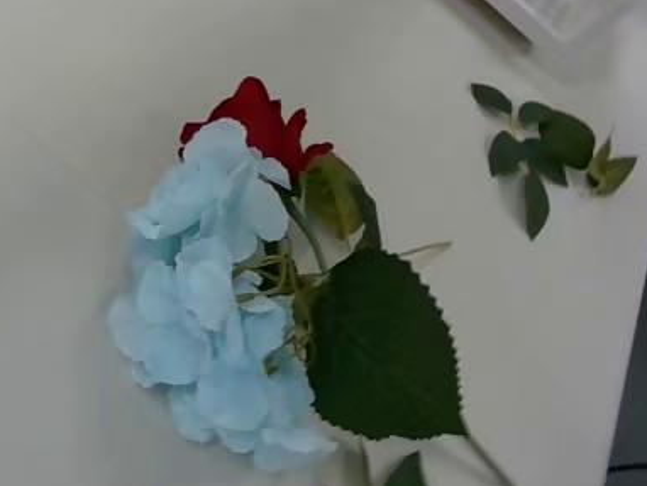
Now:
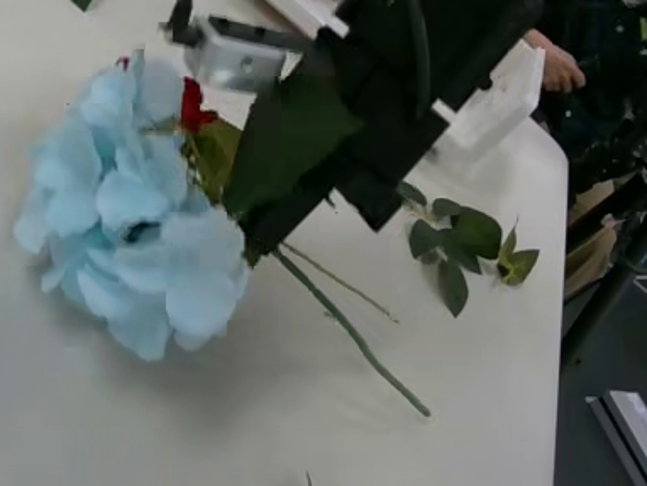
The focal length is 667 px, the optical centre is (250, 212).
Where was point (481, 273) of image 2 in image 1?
[567, 185]
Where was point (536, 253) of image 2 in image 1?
[632, 160]
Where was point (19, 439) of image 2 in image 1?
[85, 409]
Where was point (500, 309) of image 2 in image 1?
[584, 225]
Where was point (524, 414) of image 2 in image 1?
[595, 341]
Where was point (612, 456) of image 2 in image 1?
out of view
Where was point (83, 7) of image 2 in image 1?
out of view
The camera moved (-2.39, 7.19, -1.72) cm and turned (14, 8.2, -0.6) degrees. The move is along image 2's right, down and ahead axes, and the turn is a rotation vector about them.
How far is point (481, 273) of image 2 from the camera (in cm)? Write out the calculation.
Match in image 1: (567, 185)
Lens distortion: small
Corrected for the turn = (567, 185) rotated by (-14, -8.2, 0.6) degrees = (461, 350)
Shift in y = 350 - 273 = 77 px
Pixels from centre = 350 - 212 = 138 px
Depth = (focal length · move down - pixels from centre · move ahead) / shift = (667 · 7.19 - 138 · (-1.72)) / 77 = (4795.73 - (-237.36)) / 77 = 5033.09 / 77 = 65.4 cm
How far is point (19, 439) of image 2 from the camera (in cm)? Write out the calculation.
Match in image 1: (85, 409)
Lens distortion: small
Corrected for the turn = (85, 409) rotated by (-14, -8.2, 0.6) degrees = (-51, 618)
Shift in y = 618 - 439 = 179 px
Pixels from centre = 618 - 212 = 406 px
Depth = (focal length · move down - pixels from centre · move ahead) / shift = (667 · 7.19 - 406 · (-1.72)) / 179 = (4795.73 - (-698.32)) / 179 = 5494.05 / 179 = 30.7 cm
